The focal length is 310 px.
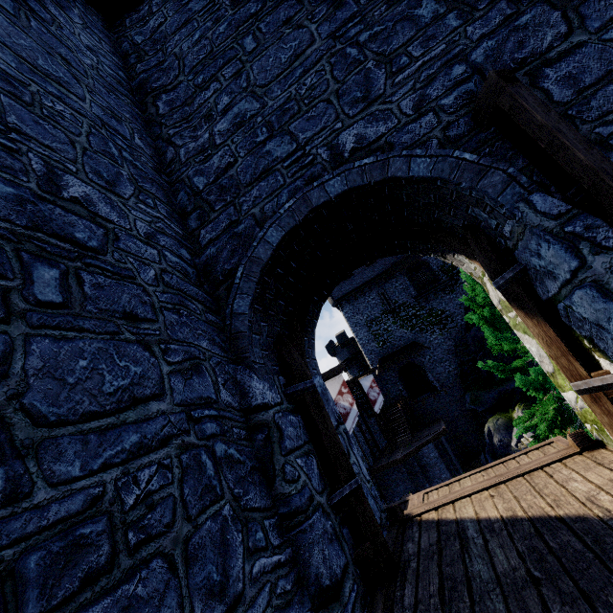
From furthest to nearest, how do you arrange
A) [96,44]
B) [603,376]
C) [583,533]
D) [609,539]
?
1. [96,44]
2. [603,376]
3. [583,533]
4. [609,539]

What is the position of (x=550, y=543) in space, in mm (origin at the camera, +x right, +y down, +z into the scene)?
(1942, 1888, 2441)

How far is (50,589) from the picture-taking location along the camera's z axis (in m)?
1.23

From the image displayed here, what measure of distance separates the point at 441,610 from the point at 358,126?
4438 mm

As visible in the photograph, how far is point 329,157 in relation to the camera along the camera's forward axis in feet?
11.3

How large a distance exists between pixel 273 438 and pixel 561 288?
2830mm

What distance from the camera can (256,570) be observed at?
216 cm

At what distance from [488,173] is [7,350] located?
364 cm

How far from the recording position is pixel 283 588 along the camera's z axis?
228 cm

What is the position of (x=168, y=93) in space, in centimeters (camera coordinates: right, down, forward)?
(-216, -332, 478)

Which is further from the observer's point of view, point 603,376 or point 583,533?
point 603,376

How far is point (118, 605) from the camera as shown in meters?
1.39

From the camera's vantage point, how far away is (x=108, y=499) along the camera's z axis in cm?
158

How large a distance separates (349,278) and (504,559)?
35.1m

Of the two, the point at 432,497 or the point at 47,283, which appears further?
the point at 432,497

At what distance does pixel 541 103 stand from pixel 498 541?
380cm

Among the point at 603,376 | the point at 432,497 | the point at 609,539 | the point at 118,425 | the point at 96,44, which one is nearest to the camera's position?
the point at 118,425

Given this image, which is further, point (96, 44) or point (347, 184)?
point (96, 44)

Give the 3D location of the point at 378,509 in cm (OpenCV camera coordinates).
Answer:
(98, 276, 417)

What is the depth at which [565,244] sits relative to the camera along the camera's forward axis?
2316mm

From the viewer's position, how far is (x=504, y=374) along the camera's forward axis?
10.4 metres

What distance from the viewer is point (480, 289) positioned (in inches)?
424

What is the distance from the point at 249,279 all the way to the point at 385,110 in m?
2.35
